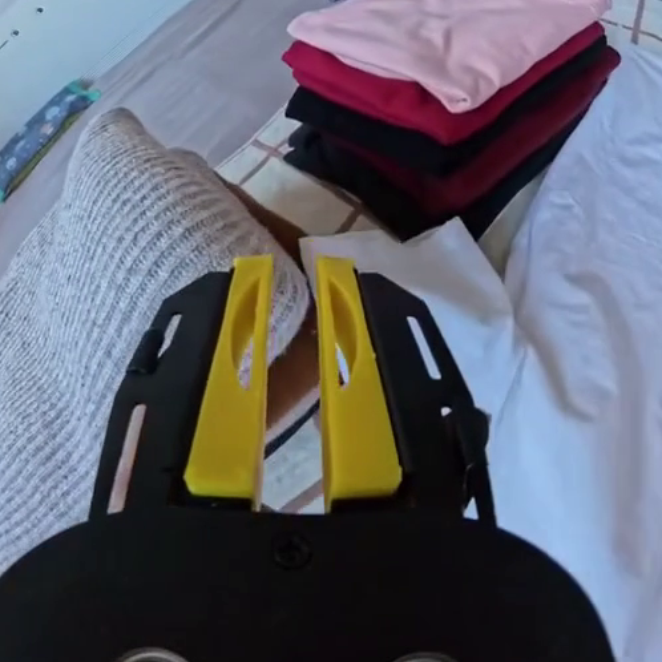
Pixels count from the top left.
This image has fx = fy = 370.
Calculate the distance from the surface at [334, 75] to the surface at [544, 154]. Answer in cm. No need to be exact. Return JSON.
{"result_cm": 24}
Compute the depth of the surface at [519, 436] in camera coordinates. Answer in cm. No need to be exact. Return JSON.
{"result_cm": 30}
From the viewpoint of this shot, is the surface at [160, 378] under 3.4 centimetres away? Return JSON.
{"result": false}
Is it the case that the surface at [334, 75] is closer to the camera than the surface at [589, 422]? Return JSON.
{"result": false}
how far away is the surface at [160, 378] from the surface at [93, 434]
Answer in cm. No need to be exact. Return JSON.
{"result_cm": 18}
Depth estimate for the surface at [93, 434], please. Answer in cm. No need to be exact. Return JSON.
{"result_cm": 20}
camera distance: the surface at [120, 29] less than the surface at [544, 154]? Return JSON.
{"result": false}
